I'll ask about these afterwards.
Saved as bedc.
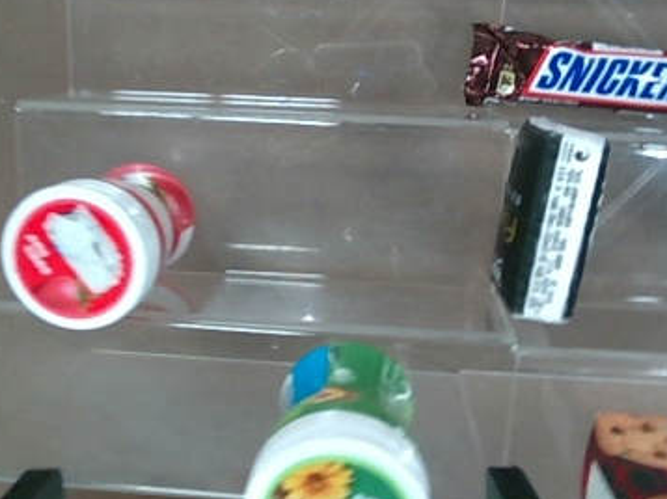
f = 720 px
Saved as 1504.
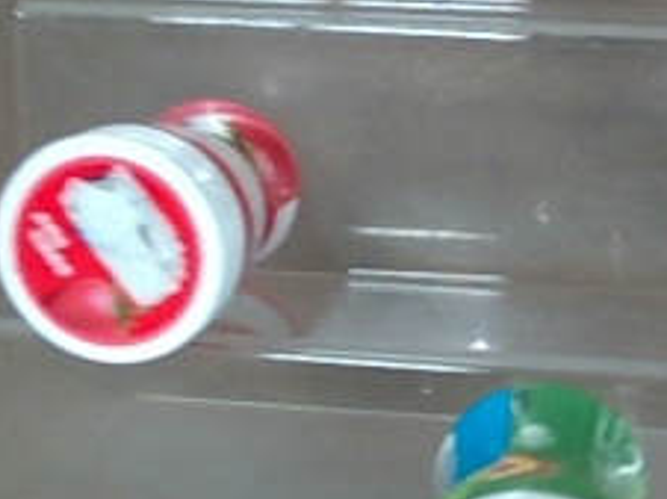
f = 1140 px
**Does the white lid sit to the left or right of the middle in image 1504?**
Left.

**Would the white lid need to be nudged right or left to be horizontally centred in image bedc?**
Right.

